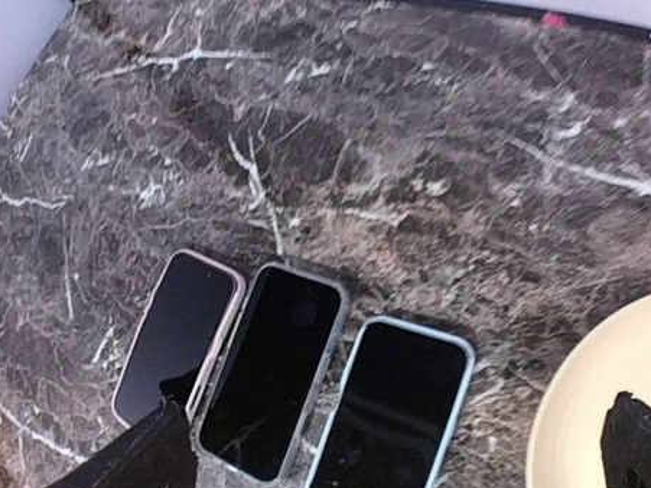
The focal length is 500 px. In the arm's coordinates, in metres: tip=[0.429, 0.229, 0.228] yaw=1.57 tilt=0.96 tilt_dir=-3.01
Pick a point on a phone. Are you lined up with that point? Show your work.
Phone: at (390, 426)
Going straight down, the gripper lands at: (467, 433)
Offset right in the image ≈ -0.046 m
Offset up in the image ≈ 0.006 m
Image right, in the arm's axes = (cos(yaw), sin(yaw)) = (cos(1.57), sin(1.57)) = (0.001, 1.000)
Image up, in the arm's axes = (-sin(yaw), cos(yaw)) = (-1.000, 0.001)
Move = offset right * image right + offset up * image up = -0.046 * (0.001, 1.000) + 0.006 * (-1.000, 0.001) = (-0.006, -0.046) m
Target = tip + move = (0.429, 0.229) + (-0.006, -0.046) = (0.423, 0.183) m
Length of the move = sqrt((-0.006)^2 + (-0.046)^2) = 0.046 m
Lined up (within 0.02 m)? 0.046 >= 0.02, so no
